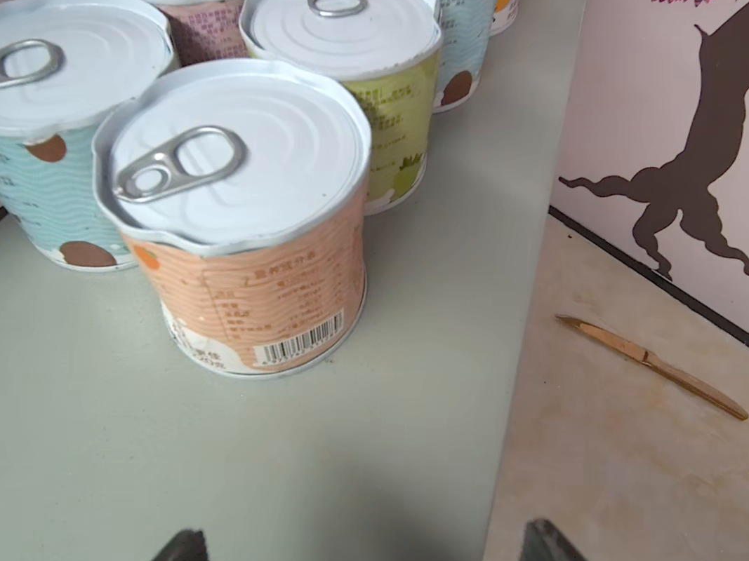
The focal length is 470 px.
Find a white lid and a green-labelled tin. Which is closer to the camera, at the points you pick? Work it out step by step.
White lid: pixel (299, 123), depth ≈ 13.5 cm
Green-labelled tin: pixel (346, 21), depth ≈ 17.0 cm
Depths: 13.5 < 17.0
Answer: white lid
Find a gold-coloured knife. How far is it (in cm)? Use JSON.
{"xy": [627, 348], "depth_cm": 56.2}
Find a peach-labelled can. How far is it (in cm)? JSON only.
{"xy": [234, 155], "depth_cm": 12.6}
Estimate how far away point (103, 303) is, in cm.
17.0
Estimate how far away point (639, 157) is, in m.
0.603
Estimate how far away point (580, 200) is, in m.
0.689
